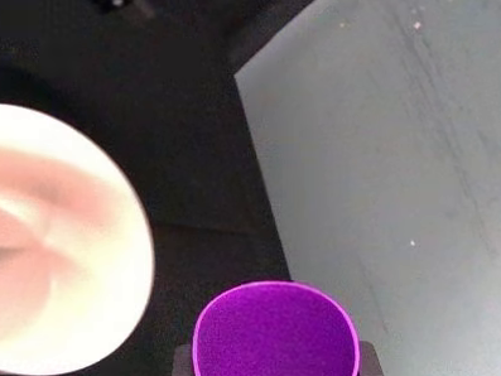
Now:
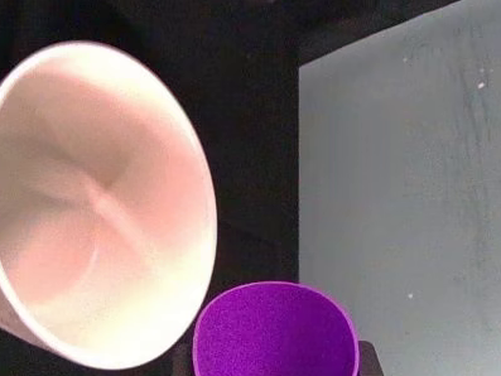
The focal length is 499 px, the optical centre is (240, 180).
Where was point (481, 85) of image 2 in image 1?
[417, 25]
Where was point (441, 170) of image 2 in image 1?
[405, 116]
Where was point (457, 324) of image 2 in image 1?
[463, 256]
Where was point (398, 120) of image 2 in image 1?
[352, 82]
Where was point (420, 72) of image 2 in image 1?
[359, 31]
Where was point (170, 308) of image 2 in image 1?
[120, 312]
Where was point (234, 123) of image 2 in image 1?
[173, 134]
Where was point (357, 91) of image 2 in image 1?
[308, 68]
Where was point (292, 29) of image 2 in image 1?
[214, 32]
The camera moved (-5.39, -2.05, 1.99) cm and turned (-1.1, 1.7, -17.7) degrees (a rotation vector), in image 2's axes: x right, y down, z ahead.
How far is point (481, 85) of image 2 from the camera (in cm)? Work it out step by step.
Match in image 1: (417, 25)
Lens distortion: small
Corrected for the turn = (417, 25) rotated by (1.1, -1.7, 17.7) degrees = (441, 75)
Parallax in x = 441 - 481 = -40 px
Pixels from centre = 441 - 240 = 201 px
Depth = (focal length · move right - pixels from centre · move ahead) / parallax = (499 · (-5.39) - 201 · 1.99) / (-40) = (-2689.61 - 399.99) / (-40) = -3089.6 / (-40) = 77.2 cm
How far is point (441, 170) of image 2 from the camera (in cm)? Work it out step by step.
Match in image 1: (405, 116)
Lens distortion: small
Corrected for the turn = (405, 116) rotated by (1.1, -1.7, 17.7) degrees = (402, 158)
Parallax in x = 402 - 441 = -39 px
Pixels from centre = 402 - 240 = 162 px
Depth = (focal length · move right - pixels from centre · move ahead) / parallax = (499 · (-5.39) - 162 · 1.99) / (-39) = (-2689.61 - 322.38) / (-39) = -3011.99 / (-39) = 77.2 cm
